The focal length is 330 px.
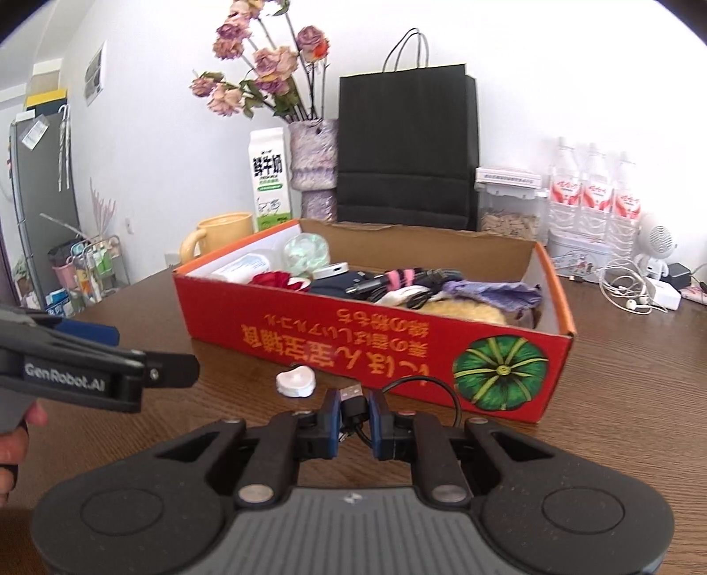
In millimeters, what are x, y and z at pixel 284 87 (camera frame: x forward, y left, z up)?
(490, 130, 431)

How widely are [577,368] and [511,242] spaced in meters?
0.17

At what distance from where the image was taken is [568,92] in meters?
0.39

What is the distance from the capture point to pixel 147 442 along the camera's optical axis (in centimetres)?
18.7

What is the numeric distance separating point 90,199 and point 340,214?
6.970 feet

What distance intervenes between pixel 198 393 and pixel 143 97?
4.787 ft

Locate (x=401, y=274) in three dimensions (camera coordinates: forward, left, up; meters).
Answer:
(0.259, -0.037, 0.036)

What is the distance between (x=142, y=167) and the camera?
112.4cm

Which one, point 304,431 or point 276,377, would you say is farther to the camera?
point 276,377

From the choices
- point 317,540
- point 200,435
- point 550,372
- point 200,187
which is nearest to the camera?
point 317,540

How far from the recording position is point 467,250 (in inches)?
14.88

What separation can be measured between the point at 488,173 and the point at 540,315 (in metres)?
0.27

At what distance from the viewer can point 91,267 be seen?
1330 millimetres

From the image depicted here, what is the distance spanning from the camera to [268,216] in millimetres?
644

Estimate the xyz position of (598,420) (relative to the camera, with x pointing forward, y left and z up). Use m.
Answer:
(0.186, -0.181, -0.075)

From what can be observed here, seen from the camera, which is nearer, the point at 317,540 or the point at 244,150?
the point at 317,540

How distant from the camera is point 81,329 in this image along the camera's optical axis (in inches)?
6.83

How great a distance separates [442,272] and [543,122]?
1.528 ft

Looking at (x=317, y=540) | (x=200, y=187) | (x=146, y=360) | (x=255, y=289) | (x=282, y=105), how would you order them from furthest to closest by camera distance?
(x=200, y=187)
(x=282, y=105)
(x=255, y=289)
(x=146, y=360)
(x=317, y=540)

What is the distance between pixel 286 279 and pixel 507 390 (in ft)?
0.63

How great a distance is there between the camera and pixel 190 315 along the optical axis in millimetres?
292

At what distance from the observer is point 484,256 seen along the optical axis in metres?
0.37

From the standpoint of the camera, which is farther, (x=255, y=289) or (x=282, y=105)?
(x=282, y=105)
